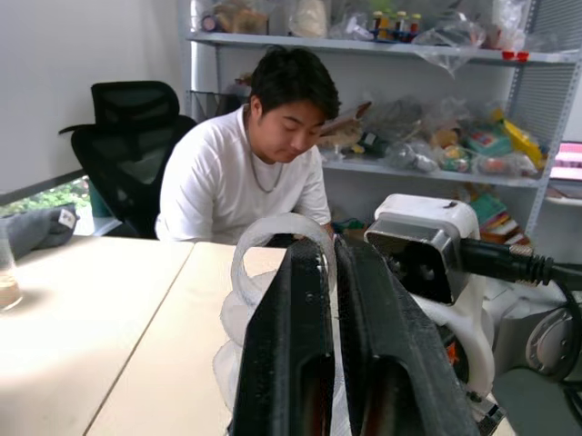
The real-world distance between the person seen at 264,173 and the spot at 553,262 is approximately 79.0 centimeters.
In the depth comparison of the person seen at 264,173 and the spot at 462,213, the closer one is the spot at 462,213.
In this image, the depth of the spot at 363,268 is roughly 7.8 centimeters.
